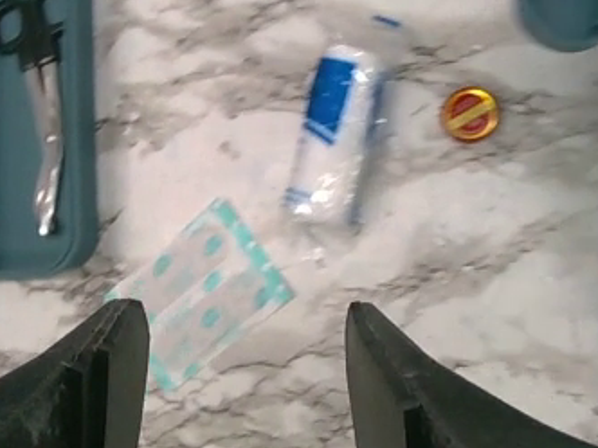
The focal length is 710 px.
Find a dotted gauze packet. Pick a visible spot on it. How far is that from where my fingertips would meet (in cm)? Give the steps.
Where the fingertips would meet: at (242, 320), depth ≈ 14.9 cm
Dotted gauze packet: at (215, 285), depth ≈ 37.2 cm
Forward = object depth - fingertip depth = 37.2 - 14.9 = 22.3 cm
Right of the fingertips ≈ -2.3 cm
Down from the fingertips ≈ 1.0 cm
Total distance = sqrt(forward^2 + right^2 + down^2) = sqrt(22.3^2 + (-2.3)^2 + 1.0^2) = 22.4 cm
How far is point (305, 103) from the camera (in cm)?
36.3
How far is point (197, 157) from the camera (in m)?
0.38
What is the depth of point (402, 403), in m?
0.09
